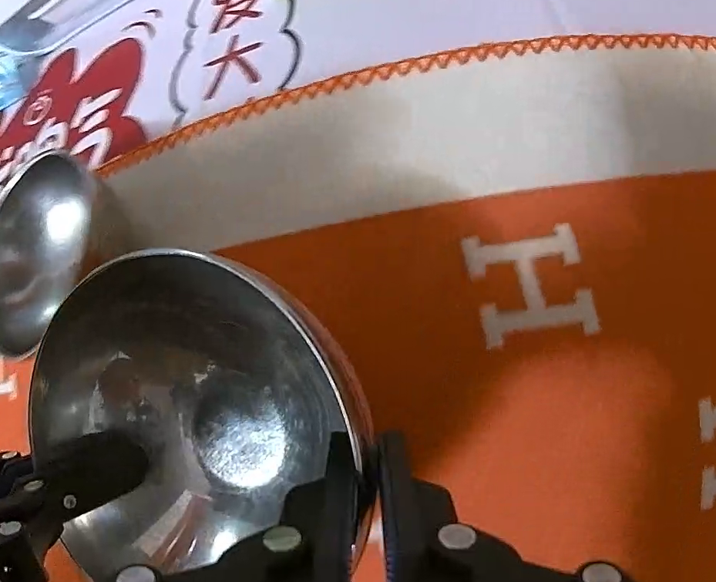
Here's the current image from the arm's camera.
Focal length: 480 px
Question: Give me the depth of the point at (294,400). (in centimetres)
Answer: Around 13.9cm.

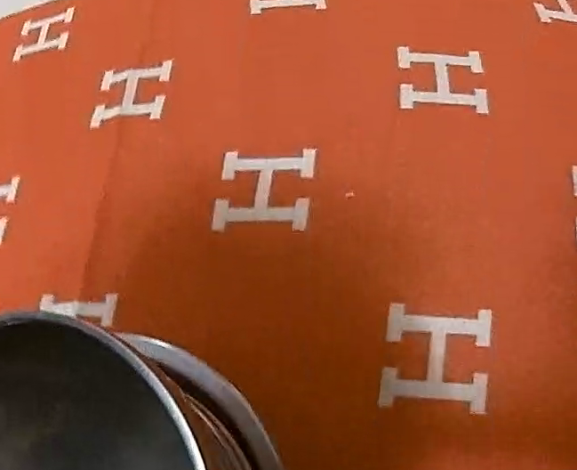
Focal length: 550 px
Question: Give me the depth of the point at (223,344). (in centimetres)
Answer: Around 23.5cm.

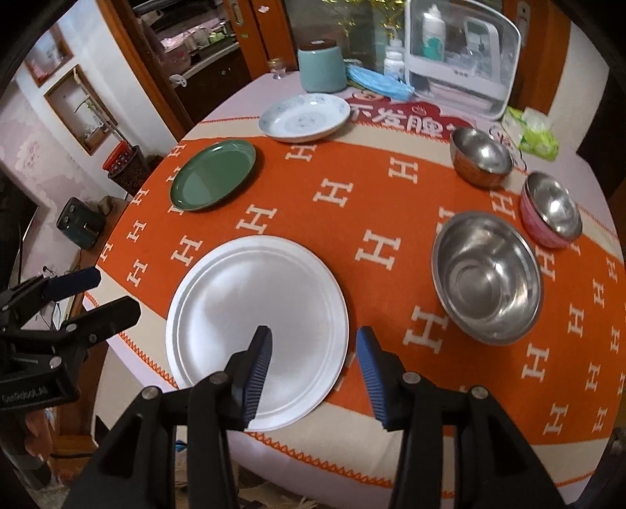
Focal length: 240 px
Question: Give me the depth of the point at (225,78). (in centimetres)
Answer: Around 114.2cm.

